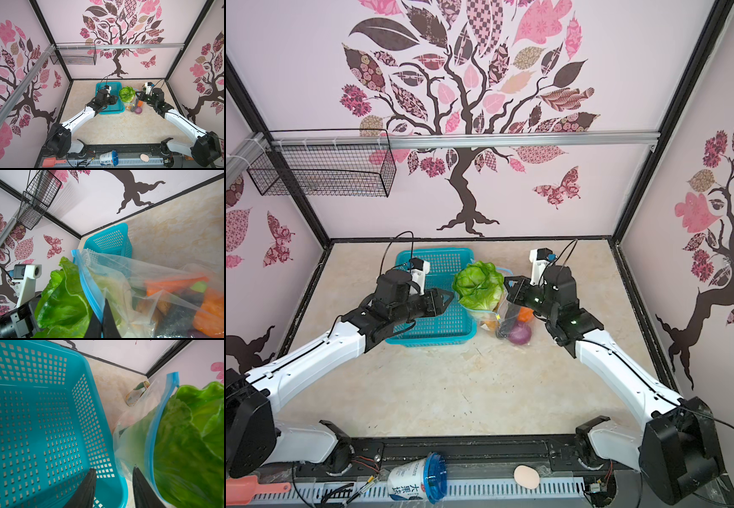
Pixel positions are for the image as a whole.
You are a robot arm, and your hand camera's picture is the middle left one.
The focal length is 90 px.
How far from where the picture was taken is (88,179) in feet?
1.40

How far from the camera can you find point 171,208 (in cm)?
37.8

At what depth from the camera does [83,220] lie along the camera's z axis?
674mm

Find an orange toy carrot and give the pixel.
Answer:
(171, 285)

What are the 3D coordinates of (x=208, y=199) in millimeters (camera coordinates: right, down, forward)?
(289, -156, 314)

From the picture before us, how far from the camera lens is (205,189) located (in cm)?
33.0

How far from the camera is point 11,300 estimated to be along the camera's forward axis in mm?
503

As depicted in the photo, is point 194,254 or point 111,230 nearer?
point 194,254

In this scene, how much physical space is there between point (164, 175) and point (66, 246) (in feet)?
2.47

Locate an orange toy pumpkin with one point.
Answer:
[218,312]

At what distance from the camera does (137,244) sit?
411mm

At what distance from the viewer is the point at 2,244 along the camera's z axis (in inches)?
19.15

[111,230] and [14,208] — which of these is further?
[14,208]

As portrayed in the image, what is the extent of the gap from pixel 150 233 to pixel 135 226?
9.1 cm

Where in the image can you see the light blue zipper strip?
[87, 283]

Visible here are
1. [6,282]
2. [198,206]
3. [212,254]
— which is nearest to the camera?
[212,254]

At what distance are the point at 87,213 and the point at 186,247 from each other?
541 millimetres

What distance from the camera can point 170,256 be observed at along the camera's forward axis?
1.030 feet

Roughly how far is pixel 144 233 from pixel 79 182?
0.39 metres

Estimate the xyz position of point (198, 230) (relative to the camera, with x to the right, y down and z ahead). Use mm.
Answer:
(244, -63, 297)
